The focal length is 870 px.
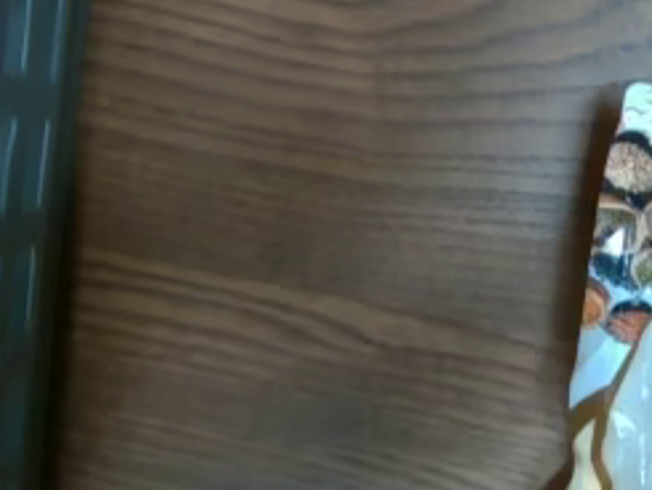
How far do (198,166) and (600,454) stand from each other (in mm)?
166

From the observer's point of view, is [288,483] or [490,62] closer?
[490,62]

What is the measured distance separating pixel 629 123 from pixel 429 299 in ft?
0.297

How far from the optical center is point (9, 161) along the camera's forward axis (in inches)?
10.39

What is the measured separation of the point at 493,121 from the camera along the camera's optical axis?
0.291 meters

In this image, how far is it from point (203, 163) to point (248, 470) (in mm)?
108

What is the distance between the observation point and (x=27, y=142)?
0.277 meters

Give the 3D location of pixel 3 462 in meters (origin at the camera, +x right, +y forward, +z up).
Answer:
(-0.096, 0.292, -0.067)

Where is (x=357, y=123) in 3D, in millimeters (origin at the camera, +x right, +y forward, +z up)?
(12, 301, 41)

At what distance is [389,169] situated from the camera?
30.0 centimetres

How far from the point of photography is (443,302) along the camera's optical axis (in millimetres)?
300

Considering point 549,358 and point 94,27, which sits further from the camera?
point 94,27

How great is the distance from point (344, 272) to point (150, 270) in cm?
6.7

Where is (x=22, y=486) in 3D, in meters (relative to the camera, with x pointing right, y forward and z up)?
(-0.097, 0.313, -0.080)

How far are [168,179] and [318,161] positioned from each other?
51 millimetres

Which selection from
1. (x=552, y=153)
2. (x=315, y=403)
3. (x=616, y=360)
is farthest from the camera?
(x=315, y=403)

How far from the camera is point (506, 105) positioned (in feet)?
0.952

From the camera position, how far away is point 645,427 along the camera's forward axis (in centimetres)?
26.2

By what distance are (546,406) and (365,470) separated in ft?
0.225

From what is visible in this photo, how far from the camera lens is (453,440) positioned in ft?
0.996

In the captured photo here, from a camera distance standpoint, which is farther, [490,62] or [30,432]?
[30,432]

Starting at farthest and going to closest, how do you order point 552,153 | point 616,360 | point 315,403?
point 315,403, point 552,153, point 616,360

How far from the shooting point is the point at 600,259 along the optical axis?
0.867ft
